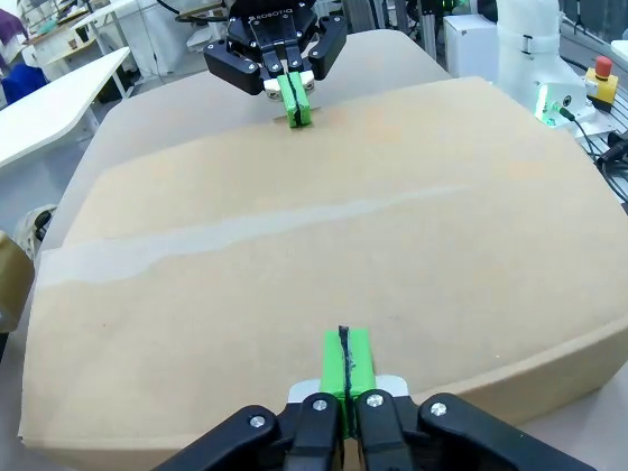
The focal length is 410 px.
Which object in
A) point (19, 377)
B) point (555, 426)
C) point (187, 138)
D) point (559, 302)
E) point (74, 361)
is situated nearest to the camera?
point (559, 302)

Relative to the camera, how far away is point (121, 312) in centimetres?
20.2

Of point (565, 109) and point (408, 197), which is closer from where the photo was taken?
point (408, 197)

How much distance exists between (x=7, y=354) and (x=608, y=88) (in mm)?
1057

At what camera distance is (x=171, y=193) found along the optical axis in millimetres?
268

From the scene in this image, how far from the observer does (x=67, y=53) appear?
3.070 m

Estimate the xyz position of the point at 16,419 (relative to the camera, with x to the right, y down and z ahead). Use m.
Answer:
(-0.281, 0.175, 0.281)

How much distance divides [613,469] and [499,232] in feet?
0.595

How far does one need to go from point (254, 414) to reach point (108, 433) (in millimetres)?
111

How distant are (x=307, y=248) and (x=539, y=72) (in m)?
0.591

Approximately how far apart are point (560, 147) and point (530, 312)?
0.131 meters

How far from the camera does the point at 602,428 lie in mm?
198

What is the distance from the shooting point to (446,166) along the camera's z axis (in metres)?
0.235

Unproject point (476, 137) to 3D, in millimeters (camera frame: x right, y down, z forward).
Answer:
(108, -65, 251)

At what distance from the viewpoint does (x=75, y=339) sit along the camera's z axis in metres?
0.194

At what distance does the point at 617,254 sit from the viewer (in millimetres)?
169

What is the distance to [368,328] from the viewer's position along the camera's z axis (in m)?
0.174

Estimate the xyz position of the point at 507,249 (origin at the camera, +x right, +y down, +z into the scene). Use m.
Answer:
(0.096, 0.007, 0.186)

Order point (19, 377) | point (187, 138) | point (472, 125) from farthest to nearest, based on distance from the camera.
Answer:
point (187, 138)
point (19, 377)
point (472, 125)

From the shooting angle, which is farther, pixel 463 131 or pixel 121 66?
pixel 121 66

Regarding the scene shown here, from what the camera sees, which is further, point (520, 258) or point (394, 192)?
point (394, 192)

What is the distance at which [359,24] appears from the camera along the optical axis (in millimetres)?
1964

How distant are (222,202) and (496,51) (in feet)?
6.498
